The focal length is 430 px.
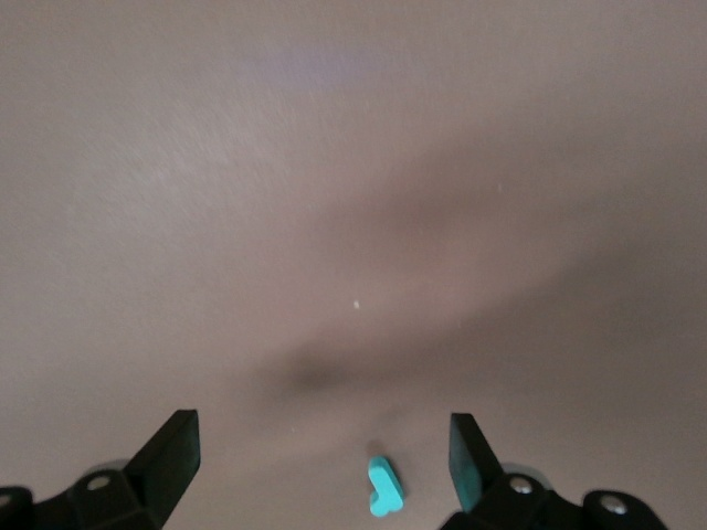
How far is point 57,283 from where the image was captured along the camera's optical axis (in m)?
0.191

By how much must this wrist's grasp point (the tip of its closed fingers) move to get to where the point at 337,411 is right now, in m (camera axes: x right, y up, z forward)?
(0.002, -0.006, 0.031)

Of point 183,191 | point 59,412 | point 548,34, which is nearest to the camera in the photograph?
point 548,34

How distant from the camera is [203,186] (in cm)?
17.7

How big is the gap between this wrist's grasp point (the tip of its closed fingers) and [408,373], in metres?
0.043

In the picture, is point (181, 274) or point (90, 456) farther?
point (90, 456)

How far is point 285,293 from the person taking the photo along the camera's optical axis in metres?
0.184

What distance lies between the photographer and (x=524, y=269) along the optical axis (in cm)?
17.5

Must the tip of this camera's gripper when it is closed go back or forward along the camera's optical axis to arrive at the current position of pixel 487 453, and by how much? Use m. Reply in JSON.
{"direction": "back", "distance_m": 0.044}

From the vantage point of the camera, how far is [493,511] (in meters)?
0.095

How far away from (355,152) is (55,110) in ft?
0.409

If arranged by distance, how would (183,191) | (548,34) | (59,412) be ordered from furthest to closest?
(59,412) > (183,191) > (548,34)

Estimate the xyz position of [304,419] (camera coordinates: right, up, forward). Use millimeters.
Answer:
(-24, -70, 197)

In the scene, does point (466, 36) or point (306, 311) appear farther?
point (306, 311)

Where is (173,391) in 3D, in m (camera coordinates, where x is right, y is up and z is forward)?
(-0.085, -0.058, 0.199)

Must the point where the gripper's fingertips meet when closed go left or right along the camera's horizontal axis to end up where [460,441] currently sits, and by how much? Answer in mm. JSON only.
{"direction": "right", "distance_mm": 43}

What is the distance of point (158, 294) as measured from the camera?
0.618 ft

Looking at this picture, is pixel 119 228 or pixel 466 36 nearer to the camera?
pixel 466 36

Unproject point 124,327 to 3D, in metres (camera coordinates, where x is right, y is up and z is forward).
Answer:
(-0.106, -0.028, 0.193)

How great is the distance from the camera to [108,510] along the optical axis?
9.6cm

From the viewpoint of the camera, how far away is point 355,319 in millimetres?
185

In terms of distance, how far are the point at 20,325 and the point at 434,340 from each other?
0.625ft

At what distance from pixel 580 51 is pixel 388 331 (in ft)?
0.429

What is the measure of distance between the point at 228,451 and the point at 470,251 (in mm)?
146

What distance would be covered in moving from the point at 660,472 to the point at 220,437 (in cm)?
20.1

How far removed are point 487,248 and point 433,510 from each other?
0.128m

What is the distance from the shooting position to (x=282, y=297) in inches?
7.27
